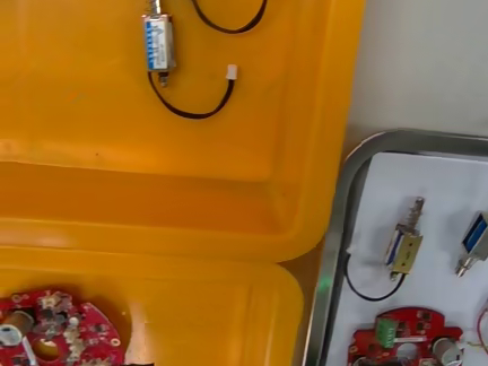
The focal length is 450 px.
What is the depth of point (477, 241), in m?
0.298
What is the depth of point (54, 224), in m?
0.214
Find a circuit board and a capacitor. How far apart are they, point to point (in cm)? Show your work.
Circuit board: pixel (61, 338), depth ≈ 29.3 cm
Capacitor: pixel (451, 355), depth ≈ 31.7 cm
Difference across the image ≈ 27.1 cm
Depth difference = 31.7 - 29.3 = 2.4 cm
Distance = √(difference across the image² + depth difference²) = √(27.1² + 2.4²) = 27.2 cm
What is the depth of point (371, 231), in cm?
30.3
